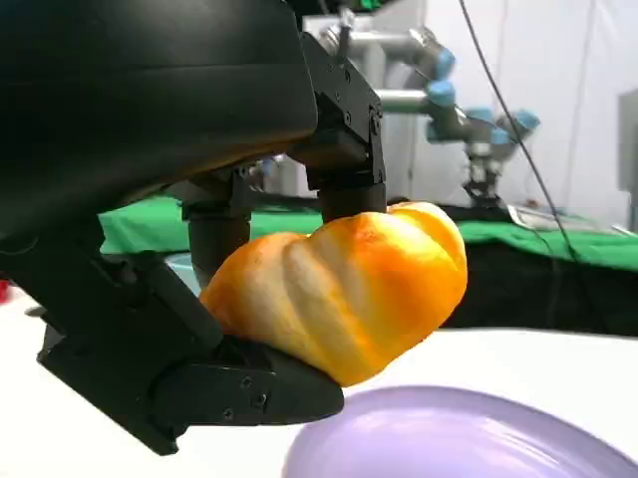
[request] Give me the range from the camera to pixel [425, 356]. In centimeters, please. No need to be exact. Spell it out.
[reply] Forty-two centimetres.
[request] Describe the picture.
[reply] A black robot gripper holds a golden-brown bread roll near a light purple plate on a white table, with another robot arm and green cloth in the background.
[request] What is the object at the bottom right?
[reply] It is a light purple plate.
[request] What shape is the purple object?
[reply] Round with a raised rim
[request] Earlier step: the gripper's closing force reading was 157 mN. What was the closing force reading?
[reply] The closing force reading was 157 mN.
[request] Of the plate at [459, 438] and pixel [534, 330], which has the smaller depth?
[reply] The plate at [459, 438].
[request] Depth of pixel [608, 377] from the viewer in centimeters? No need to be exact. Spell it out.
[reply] Thirty-eight centimetres.
